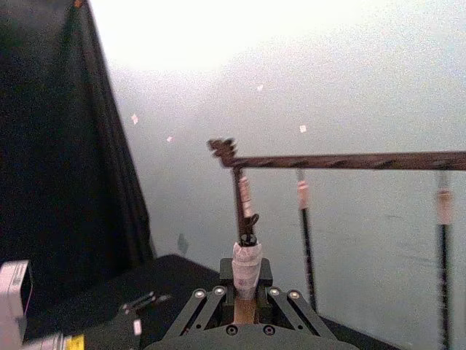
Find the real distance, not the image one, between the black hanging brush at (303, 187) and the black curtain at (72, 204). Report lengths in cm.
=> 85.7
